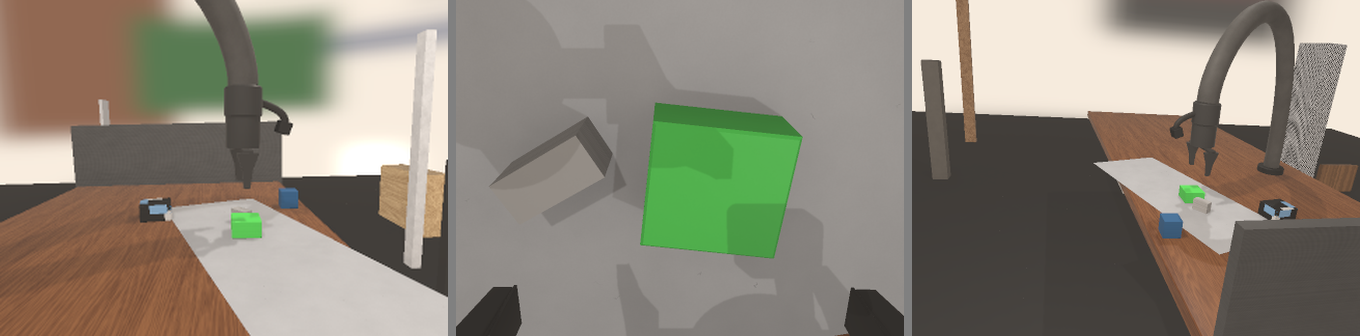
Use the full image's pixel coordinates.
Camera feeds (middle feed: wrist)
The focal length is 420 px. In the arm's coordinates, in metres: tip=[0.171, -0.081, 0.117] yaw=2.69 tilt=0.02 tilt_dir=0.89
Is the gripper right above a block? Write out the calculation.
Block: at (718, 180)
Spot straight below the gripper: (676, 200)
Error right in the image ≈ 0.016 m
Error up in the image ≈ 0.009 m
Image right, in the arm's axes = (cos(yaw), sin(yaw)) = (cos(2.69), sin(2.69)) = (-0.900, 0.436)
Image up, in the arm's axes = (-sin(yaw), cos(yaw)) = (-0.436, -0.900)
Move = error right * image right + error up * image up = 0.016 * (-0.900, 0.436) + 0.009 * (-0.436, -0.900) = (-0.018, -0.001) m
New position = tip + move = (0.171, -0.081) + (-0.018, -0.001) = (0.153, -0.082) m
Distance to move = sqrt((-0.018)^2 + (-0.001)^2) = 0.018 m
Lined up (within 0.02 m)? 0.018 < 0.02, so yes
